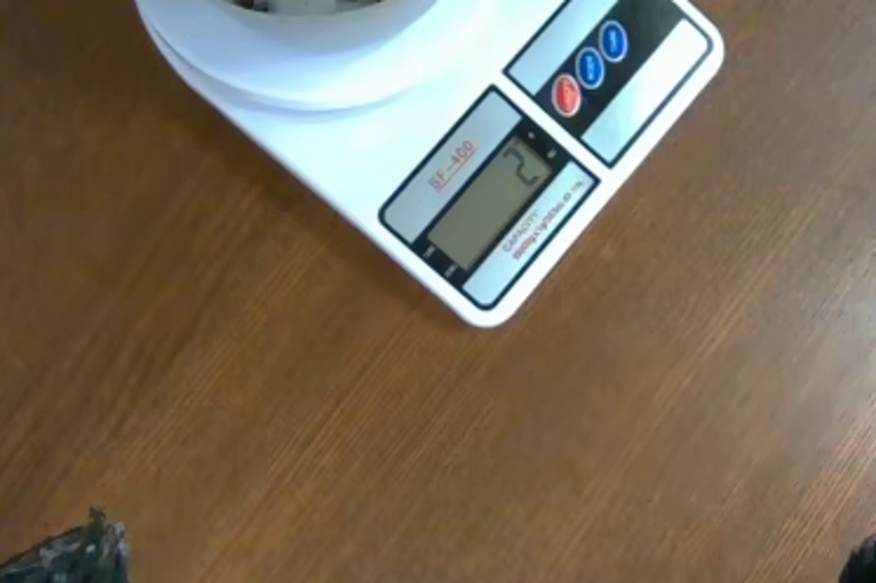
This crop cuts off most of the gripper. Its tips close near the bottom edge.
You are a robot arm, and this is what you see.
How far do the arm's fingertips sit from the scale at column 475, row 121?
Approx. 0.219 metres.
